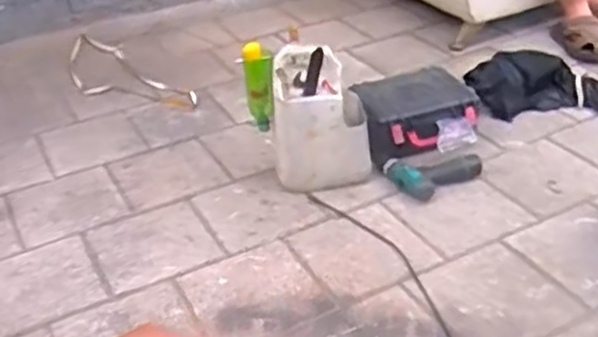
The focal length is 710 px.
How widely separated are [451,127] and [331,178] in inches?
11.63

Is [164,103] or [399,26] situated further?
[399,26]

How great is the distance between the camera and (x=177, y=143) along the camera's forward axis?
1.808 meters

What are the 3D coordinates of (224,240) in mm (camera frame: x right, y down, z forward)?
(-152, 146, 1434)

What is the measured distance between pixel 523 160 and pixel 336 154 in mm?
429

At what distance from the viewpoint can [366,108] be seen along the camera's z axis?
5.289 ft

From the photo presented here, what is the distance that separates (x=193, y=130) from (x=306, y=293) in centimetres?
68.8

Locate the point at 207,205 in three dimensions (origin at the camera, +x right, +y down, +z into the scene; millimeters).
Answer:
(-201, 82, 1542)

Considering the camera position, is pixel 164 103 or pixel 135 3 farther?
pixel 135 3

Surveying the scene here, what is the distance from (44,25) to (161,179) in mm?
937

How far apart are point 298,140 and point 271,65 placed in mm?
167

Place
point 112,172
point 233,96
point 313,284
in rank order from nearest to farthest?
point 313,284
point 112,172
point 233,96

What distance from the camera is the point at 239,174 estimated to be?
163.7 cm

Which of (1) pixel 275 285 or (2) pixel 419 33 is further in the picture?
(2) pixel 419 33

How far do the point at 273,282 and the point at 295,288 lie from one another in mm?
44

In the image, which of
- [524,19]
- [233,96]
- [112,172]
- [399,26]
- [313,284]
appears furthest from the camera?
[399,26]

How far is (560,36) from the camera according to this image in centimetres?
207.1

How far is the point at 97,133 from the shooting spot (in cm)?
180.8

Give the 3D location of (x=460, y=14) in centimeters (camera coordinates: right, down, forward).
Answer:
(47.9, -45.5, 212.1)

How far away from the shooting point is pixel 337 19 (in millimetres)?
2317

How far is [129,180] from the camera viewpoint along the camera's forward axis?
64.35 inches

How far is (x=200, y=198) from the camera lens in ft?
5.127

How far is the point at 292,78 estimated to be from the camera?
1443 mm
